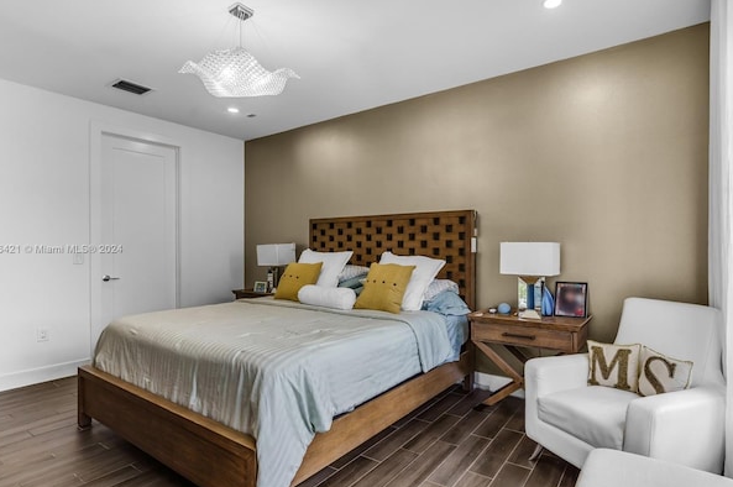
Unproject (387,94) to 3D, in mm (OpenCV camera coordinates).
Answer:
(191, -1367, 3913)

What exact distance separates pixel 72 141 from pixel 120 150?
0.48 meters

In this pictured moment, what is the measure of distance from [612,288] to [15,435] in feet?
13.5

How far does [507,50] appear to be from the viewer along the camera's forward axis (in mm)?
3062

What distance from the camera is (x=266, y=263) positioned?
15.5 feet

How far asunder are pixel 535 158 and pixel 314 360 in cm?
240

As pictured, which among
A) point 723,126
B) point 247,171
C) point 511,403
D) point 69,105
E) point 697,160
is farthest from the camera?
point 247,171

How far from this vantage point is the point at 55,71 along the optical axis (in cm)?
337

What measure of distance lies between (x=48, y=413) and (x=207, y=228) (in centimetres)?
254

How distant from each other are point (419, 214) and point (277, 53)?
179 cm

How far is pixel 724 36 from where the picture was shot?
2040 mm

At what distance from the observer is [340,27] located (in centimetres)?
271

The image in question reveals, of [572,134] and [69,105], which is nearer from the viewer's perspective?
[572,134]

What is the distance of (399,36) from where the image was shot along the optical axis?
2.85 metres

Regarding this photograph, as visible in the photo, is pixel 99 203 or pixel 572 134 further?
pixel 99 203

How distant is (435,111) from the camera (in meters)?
3.89

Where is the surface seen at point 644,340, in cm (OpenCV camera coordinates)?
(163, 57, 250)

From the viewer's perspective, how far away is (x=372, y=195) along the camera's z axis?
4.32 metres

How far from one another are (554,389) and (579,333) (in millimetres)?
572

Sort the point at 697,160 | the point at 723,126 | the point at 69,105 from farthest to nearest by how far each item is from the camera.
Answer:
1. the point at 69,105
2. the point at 697,160
3. the point at 723,126

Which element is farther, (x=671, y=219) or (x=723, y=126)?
(x=671, y=219)

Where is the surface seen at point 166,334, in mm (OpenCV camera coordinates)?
(-1168, 530, 2440)

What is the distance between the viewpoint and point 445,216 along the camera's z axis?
3.74 meters
